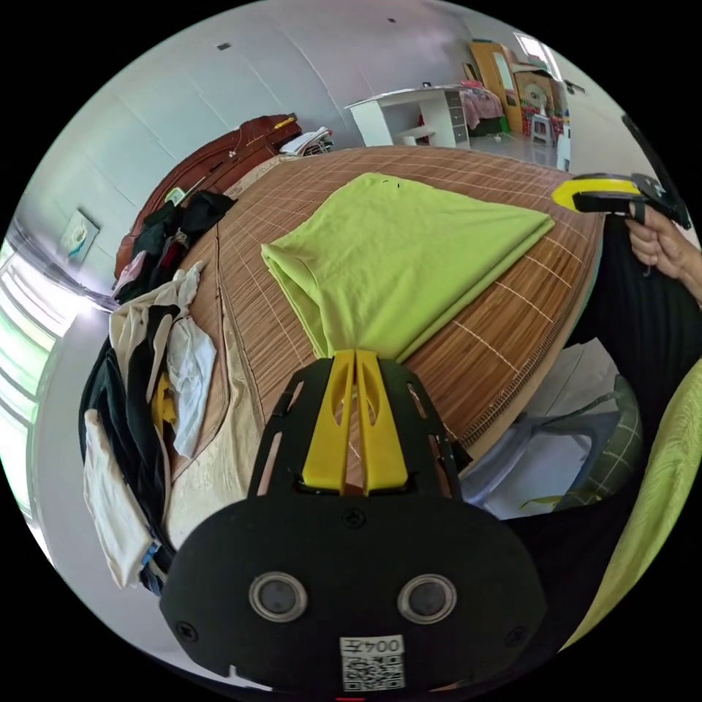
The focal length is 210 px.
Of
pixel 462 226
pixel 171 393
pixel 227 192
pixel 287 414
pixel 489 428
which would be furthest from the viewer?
pixel 227 192

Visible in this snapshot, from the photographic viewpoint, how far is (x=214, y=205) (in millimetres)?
1055

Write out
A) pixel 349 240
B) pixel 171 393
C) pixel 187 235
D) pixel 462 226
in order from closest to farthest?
1. pixel 462 226
2. pixel 349 240
3. pixel 171 393
4. pixel 187 235

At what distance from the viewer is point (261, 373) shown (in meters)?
0.263

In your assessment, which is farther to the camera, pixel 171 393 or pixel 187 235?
pixel 187 235

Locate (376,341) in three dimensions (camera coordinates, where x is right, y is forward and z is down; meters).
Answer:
(0.022, 0.184, -0.014)

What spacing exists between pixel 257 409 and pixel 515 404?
0.863ft

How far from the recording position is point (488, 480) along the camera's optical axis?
0.438 m

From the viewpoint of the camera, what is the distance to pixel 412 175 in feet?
1.209

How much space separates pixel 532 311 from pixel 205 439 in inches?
16.84

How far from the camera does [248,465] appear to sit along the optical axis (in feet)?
0.605

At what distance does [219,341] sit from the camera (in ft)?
1.144

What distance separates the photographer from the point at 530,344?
136 mm

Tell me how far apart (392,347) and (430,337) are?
0.034 meters

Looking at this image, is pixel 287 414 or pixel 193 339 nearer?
pixel 287 414

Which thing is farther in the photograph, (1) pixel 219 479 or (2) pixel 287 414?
(1) pixel 219 479

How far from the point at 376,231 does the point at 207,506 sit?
43.7 centimetres

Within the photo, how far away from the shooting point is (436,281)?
18.8 cm

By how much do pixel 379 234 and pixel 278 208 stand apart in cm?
53.9

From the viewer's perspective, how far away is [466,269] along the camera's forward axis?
0.179 meters

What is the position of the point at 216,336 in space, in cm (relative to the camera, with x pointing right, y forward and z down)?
(-27.5, 36.5, -4.1)

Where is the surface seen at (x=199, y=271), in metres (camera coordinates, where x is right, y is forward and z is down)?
(-0.564, 0.601, -0.314)

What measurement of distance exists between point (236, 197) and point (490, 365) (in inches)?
80.63
